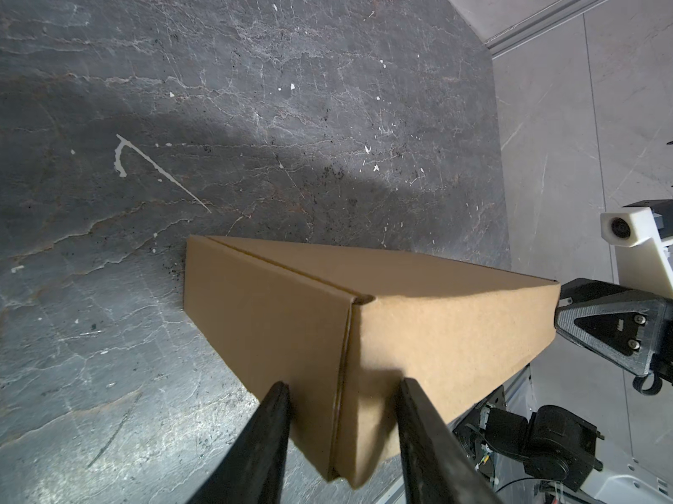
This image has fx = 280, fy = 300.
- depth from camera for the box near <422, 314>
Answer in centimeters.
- 9.3 cm
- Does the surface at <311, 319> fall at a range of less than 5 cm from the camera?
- no
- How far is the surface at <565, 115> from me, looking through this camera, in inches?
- 24.8 in
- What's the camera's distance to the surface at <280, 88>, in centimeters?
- 26.2 cm
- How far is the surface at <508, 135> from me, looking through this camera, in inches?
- 28.2 in
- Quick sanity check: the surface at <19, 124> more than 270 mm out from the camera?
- no
